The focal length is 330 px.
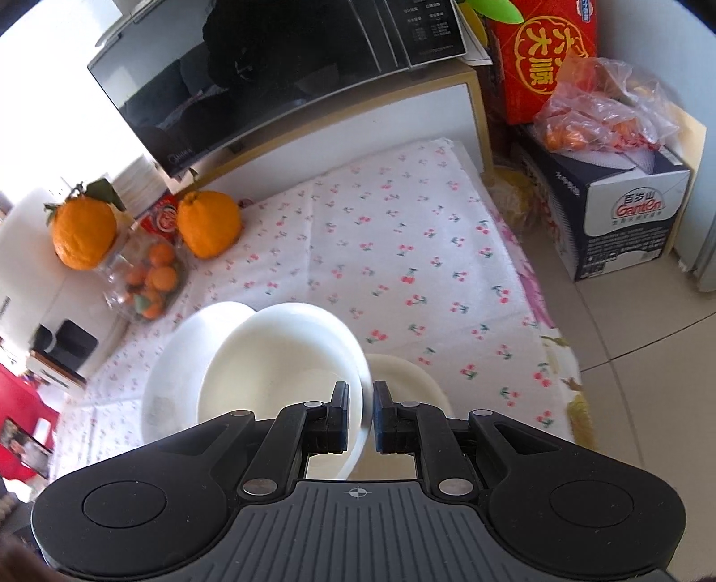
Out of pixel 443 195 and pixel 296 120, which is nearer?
pixel 443 195

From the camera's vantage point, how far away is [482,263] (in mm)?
283

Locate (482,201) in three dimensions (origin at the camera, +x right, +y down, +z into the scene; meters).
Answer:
(0.131, -0.114, 0.325)

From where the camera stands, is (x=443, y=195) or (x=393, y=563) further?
(x=443, y=195)

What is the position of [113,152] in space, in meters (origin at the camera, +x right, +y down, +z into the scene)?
(-0.421, -0.269, 0.412)

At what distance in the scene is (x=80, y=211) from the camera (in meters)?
0.299

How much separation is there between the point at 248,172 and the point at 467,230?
361mm

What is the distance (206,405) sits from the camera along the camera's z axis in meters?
0.167

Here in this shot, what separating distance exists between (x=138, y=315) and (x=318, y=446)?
0.483 metres

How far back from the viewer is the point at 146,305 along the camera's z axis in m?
0.407

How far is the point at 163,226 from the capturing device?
0.461 metres

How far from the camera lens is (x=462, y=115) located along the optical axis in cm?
42.1

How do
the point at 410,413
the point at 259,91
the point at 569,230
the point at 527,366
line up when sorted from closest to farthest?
the point at 410,413 → the point at 527,366 → the point at 259,91 → the point at 569,230

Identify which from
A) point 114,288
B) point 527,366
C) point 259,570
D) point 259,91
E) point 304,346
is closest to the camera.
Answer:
point 259,570

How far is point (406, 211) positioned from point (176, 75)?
348 millimetres

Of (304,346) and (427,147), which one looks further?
(427,147)

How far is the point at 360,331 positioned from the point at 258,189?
345 mm

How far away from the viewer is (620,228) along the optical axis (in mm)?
439

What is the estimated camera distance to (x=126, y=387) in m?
0.382

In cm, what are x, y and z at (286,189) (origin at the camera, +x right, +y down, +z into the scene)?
(-11.9, -19.4, 51.2)

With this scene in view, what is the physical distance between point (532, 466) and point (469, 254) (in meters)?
0.259

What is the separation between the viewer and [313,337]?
6.64 inches

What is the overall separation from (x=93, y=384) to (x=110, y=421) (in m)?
0.122
